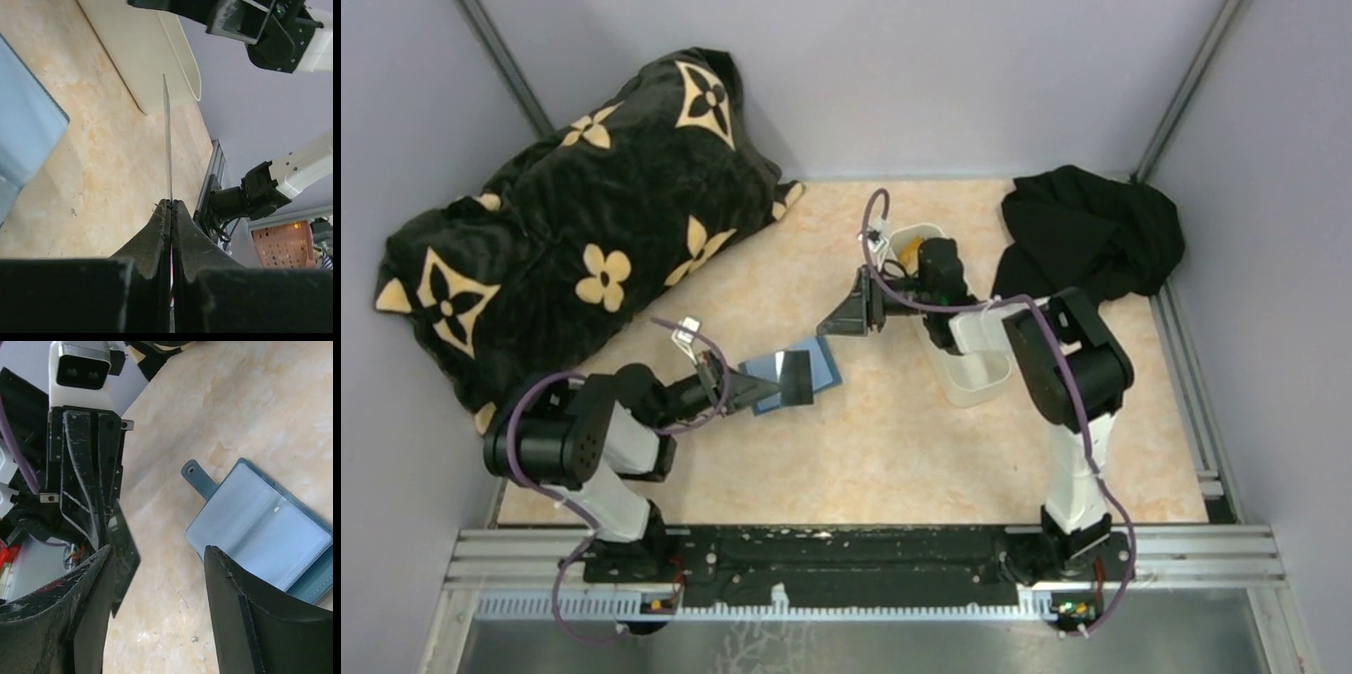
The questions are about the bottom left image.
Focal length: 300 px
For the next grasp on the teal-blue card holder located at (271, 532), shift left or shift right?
right
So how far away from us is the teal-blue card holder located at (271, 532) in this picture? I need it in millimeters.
241
